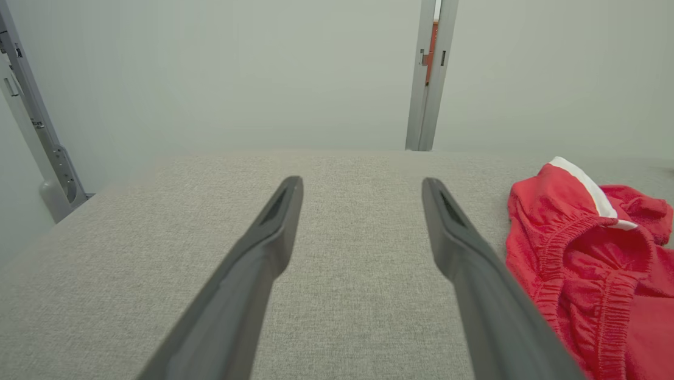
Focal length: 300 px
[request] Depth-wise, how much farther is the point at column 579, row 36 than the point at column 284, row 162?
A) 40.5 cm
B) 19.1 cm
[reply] B)
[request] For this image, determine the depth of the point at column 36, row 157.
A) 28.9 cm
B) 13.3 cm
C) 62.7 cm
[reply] C)
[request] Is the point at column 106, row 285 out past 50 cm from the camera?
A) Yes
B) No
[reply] B)
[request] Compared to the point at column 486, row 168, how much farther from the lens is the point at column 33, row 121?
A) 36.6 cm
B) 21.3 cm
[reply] A)
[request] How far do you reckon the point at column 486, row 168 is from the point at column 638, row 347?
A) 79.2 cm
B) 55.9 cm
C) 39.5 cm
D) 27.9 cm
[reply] D)
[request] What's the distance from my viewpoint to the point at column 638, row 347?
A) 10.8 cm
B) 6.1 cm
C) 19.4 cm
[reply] C)
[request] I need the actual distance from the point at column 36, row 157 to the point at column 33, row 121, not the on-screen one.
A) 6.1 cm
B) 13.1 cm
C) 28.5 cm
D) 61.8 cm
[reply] C)
